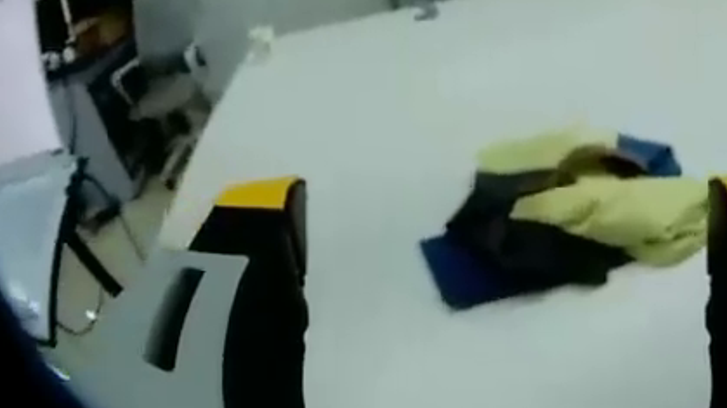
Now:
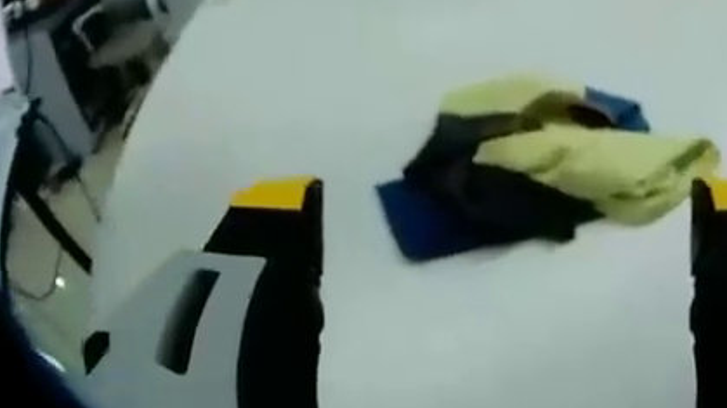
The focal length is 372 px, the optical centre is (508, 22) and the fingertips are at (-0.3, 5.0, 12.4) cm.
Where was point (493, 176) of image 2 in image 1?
[530, 230]
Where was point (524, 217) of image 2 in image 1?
[560, 264]
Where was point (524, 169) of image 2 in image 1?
[558, 222]
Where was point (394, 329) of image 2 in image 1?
[436, 370]
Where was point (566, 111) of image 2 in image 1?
[599, 163]
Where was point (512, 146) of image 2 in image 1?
[547, 201]
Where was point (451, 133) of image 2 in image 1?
[488, 189]
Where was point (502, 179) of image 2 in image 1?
[538, 232]
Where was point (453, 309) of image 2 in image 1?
[492, 352]
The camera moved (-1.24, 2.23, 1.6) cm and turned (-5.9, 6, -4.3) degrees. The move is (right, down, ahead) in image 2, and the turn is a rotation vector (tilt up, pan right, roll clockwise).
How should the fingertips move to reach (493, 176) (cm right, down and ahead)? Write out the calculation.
In image 1: (530, 230)
Lens distortion: too large to triangulate
Estimated depth ~ 26.6 cm
Right of the camera ~ -1.1 cm
Down from the camera ~ 11.7 cm
From the fingertips = (right, down, depth) - fingertips = (-1.1, 11.7, 26.6) - (-0.3, 5.0, 12.4) = (-0.8, 6.7, 14.2) cm
Between the fingers? no
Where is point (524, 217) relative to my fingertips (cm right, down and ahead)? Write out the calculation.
In image 1: (560, 264)
Lens distortion: too large to triangulate
Estimated depth ~ 25.2 cm
Right of the camera ~ 1.2 cm
Down from the camera ~ 14.7 cm
From the fingertips = (right, down, depth) - fingertips = (1.2, 14.7, 25.2) - (-0.3, 5.0, 12.4) = (1.5, 9.7, 12.8) cm
Between the fingers? no
